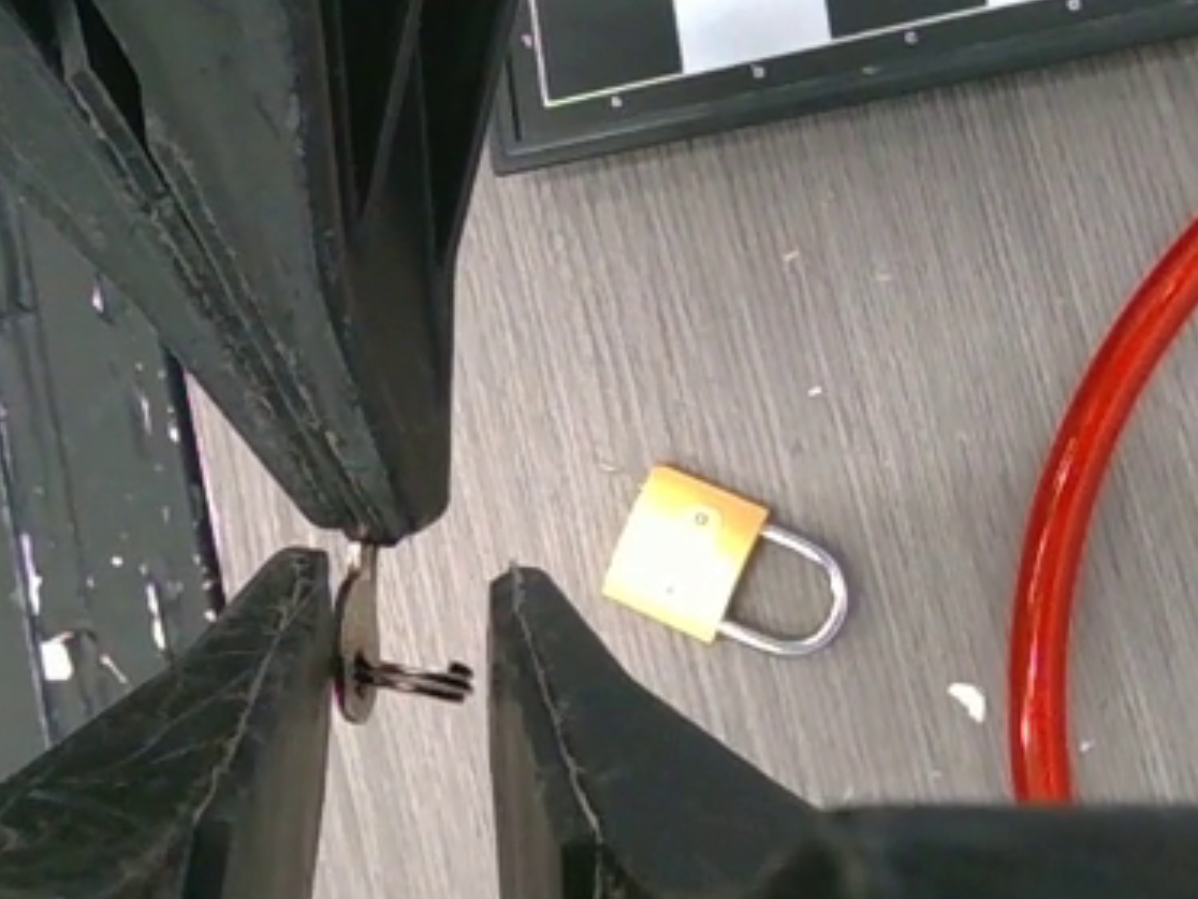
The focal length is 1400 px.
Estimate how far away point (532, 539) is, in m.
0.371
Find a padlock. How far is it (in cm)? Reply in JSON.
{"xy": [694, 530], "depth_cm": 34.7}
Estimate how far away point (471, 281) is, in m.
0.382
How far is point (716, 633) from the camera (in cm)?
35.4
